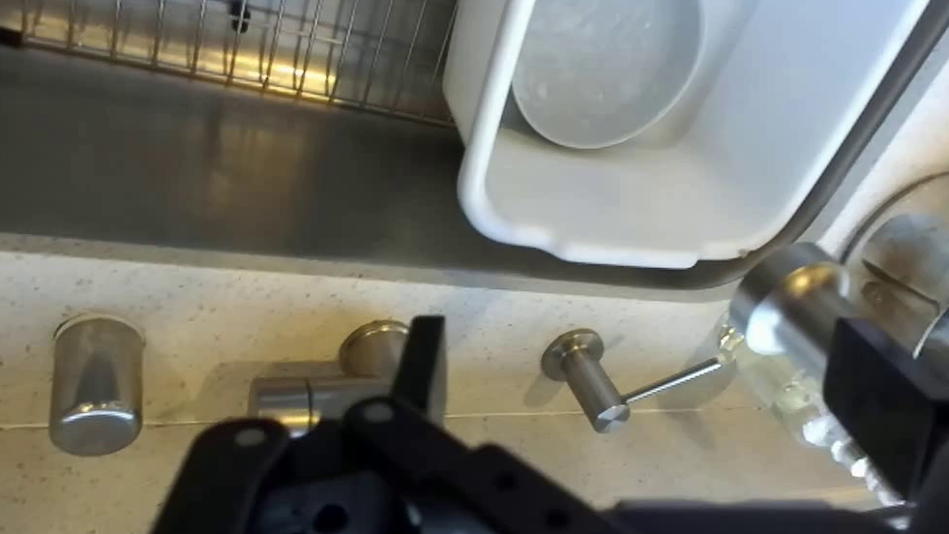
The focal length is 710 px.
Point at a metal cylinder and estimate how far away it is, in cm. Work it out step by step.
Location: (98, 341)
Opposite edges: (94, 454), (99, 314)
Span in the image = √((99 - 94)² + (454 - 314)²) = 140 px
Actual span ≈ 7.5 cm
Depth = focal length · actual span / span in the image = 710 · 7.5 / 140 = 38.0 cm
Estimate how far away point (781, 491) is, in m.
0.620
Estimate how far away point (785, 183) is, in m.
0.602
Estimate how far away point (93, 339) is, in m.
0.382
